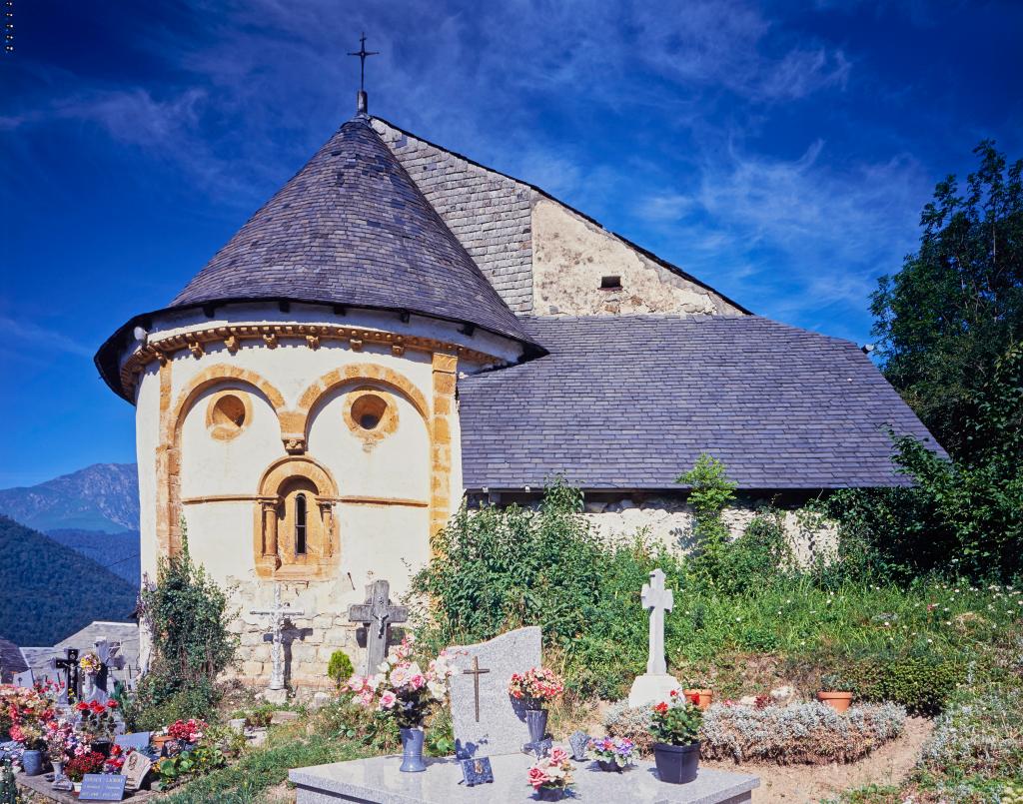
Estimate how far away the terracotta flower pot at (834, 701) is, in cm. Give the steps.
Edges: (816, 696), (852, 697)
True size ≈ 36.6 cm
Size in pixels = √((852 - 816)² + (697 - 696)²) = 36 px
Focal length ≈ 890 px
Distance = focal length × true size / size in pixels = 890 × 36.6 / 36 = 904.8 cm
